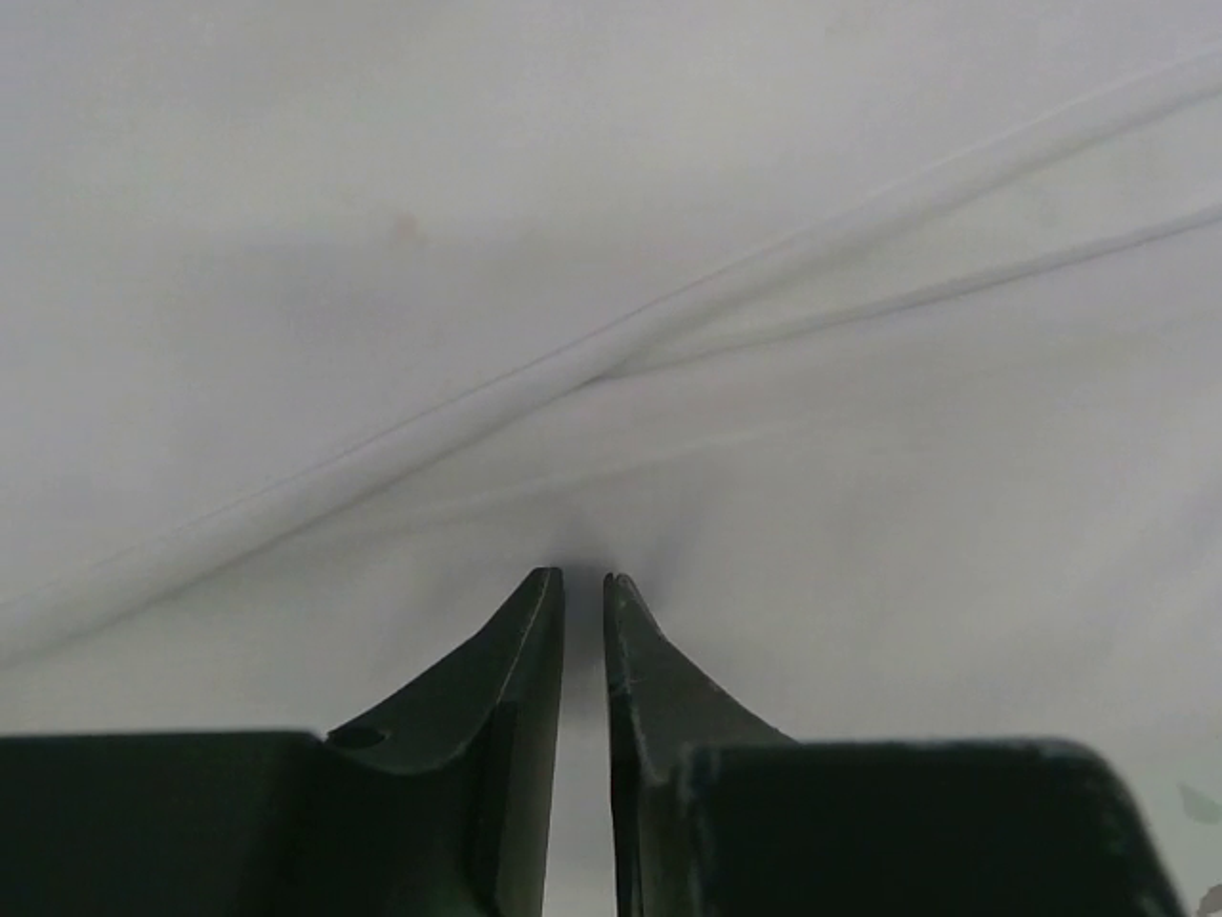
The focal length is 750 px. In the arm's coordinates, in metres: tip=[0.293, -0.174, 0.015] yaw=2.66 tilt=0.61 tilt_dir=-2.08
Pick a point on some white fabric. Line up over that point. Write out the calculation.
White fabric: pixel (319, 237)
Spot straight below the gripper: (582, 576)
Gap right in the picture: about -0.047 m
Gap up in the picture: about 0.067 m
Picture right, in the arm's axes = (cos(yaw), sin(yaw)) = (cos(2.66), sin(2.66)) = (-0.886, 0.463)
Picture up, in the arm's axes = (-sin(yaw), cos(yaw)) = (-0.463, -0.886)
Move = gap right * picture right + gap up * picture up = -0.047 * (-0.886, 0.463) + 0.067 * (-0.463, -0.886) = (0.011, -0.081) m
New position = tip + move = (0.293, -0.174) + (0.011, -0.081) = (0.304, -0.255) m
Length of the move = sqrt(0.011^2 + (-0.081)^2) = 0.082 m
Lined up to begin with (within 0.02 m)? 0.082 >= 0.02, so no
